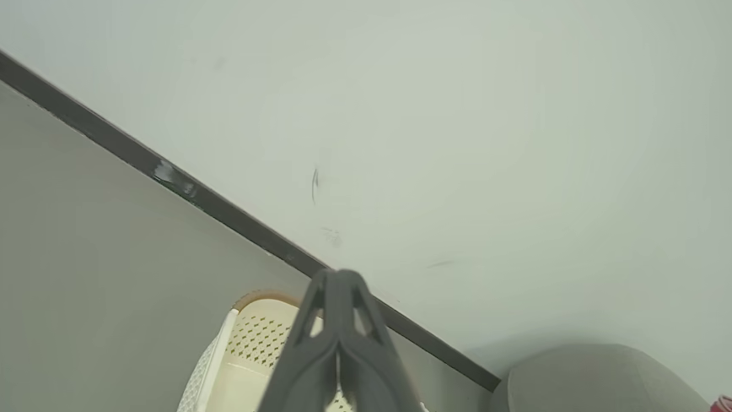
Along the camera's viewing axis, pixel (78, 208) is 50.6 centimetres out.
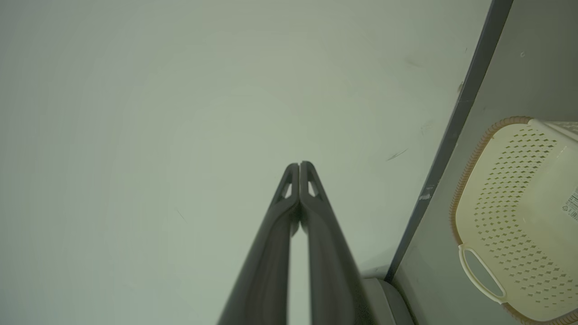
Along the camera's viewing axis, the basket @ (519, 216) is 38.5 centimetres out.
